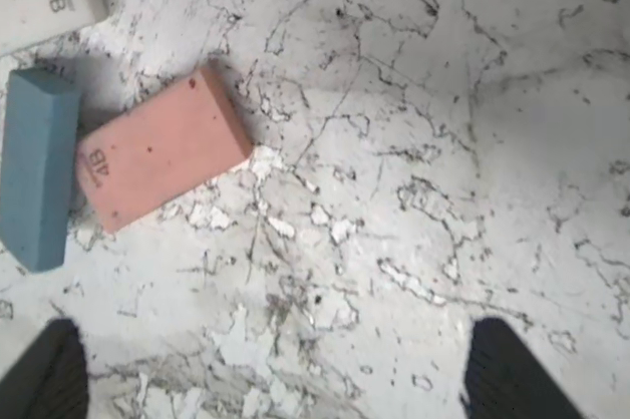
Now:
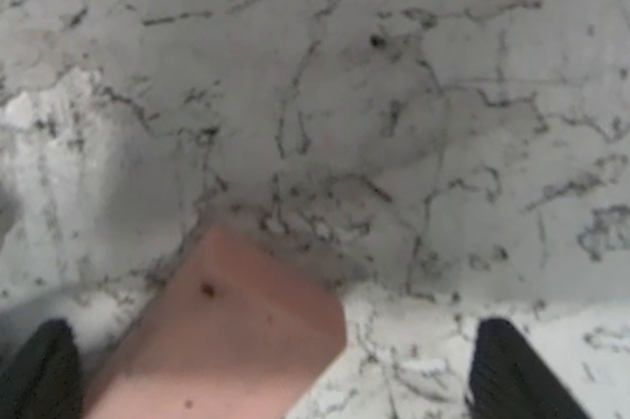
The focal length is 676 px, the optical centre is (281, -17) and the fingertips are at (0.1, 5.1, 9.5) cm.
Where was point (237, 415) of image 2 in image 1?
[169, 171]
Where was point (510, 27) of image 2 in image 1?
[407, 41]
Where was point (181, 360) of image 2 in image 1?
[158, 118]
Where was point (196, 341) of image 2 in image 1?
[172, 111]
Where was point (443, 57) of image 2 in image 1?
[368, 40]
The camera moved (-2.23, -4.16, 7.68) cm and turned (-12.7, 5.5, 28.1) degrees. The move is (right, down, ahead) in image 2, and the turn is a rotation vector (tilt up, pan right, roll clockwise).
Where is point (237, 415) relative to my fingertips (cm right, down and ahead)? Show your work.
Match in image 1: (169, 171)
Lens distortion: small
With the camera's turn undone = (169, 171) rotated by (12.7, -5.5, -28.1) degrees = (174, 68)
Shift in y = 68 - 415 = -347 px
Pixels from centre = 68 - (-17) = 85 px
Depth = (focal length × move down - pixels from centre × move ahead) / shift = (676 × (-4.16) - 85 × 7.68) / (-347) = (-2812.16 - 652.8) / (-347) = -3464.96 / (-347) = 10.0 cm
Right of the camera ≈ -0.7 cm
Down from the camera ≈ 6.0 cm
From the fingertips = (right, down, depth) - fingertips = (-0.7, 6.0, 10.0) - (0.1, 5.1, 9.5) = (-0.8, 0.9, 0.5) cm
Between the fingers? maybe
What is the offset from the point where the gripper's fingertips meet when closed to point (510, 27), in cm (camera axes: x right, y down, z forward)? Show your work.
Match in image 1: (407, 41)
Lens distortion: small
With the camera's turn undone = (407, 41) rotated by (12.7, -5.5, -28.1) degrees = (321, -154)
Shift in x = 321 - 510 = -189 px
Pixels from centre = 321 - 281 = 40 px
Depth = (focal length × move right - pixels from centre × move ahead) / shift = (676 × (-2.23) - 40 × 7.68) / (-189) = (-1507.48 - 307.2) / (-189) = -1814.68 / (-189) = 9.6 cm
Right of the camera = (x - centre x) × depth / focal length = (510 - 281) × 9.6 / 676 = 3.3 cm
Down from the camera = (y - centre y) × depth / focal length = (27 - (-17)) × 9.6 / 676 = 0.6 cm
From the fingertips = (right, down, depth) - fingertips = (3.3, 0.6, 9.6) - (0.1, 5.1, 9.5) = (3.2, -4.5, 0.1) cm
Between the fingers? no
